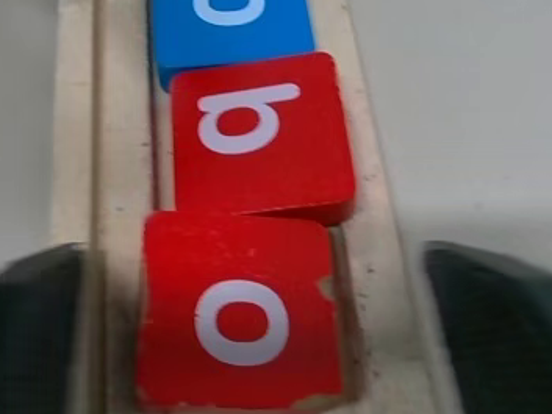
<question>Next, the distance between the spot at <305, 116> and the wooden tray at <122, 58>. In cm, please. Use a full sentence.</question>
<answer>A straight line from the spot at <305, 116> to the wooden tray at <122, 58> would be 4.1cm long.</answer>
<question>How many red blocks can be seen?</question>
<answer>Two red blocks.</answer>
<question>For the wooden tray at <122, 58> and the spot at <451, 266>, whose distance to the camera is larger? Use a full sentence.</question>
<answer>From the camera's viewpoint, the farther of the wooden tray at <122, 58> and the spot at <451, 266> is the wooden tray at <122, 58>.</answer>
<question>What is the distance between the camera and the spot at <362, 38>, in cm? Use a full sentence.</question>
<answer>The image puts the spot at <362, 38> at a depth of 14.0cm.</answer>
<question>Length of the straight line joining the spot at <435, 374> and the spot at <451, 266>, in cm? Use a full sentence.</question>
<answer>The straight-line distance between the spot at <435, 374> and the spot at <451, 266> is 2.0cm.</answer>
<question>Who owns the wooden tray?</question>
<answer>I can't tell from the photo who owns the tray.</answer>
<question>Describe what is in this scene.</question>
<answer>Colored blocks with white letters on them sit in a row inside a narrow, pale wooden tray. Two of the blocks are red and the one at the top edge is blue. The tray is on a light grey surface, and blurry dark shapes, likely the gripper's fingers, show at the left and right edges.</answer>
